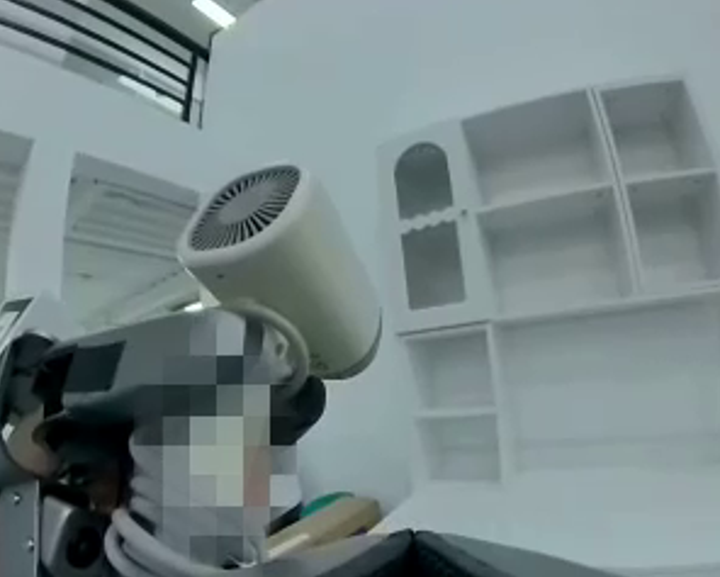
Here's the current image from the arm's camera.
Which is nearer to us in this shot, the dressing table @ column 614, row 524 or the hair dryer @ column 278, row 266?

the hair dryer

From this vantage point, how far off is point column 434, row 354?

It's about 125.3 cm away.

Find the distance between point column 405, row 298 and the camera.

Maybe 111.6 cm.

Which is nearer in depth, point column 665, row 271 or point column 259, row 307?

Point column 259, row 307, I think.

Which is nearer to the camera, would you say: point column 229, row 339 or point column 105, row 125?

It's point column 229, row 339.

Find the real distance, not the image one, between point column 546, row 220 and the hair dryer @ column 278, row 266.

roughly 118.4 cm

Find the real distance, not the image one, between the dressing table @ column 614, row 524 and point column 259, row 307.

Roughly 89.9 cm in a straight line.

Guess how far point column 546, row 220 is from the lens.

112.4 cm or so.

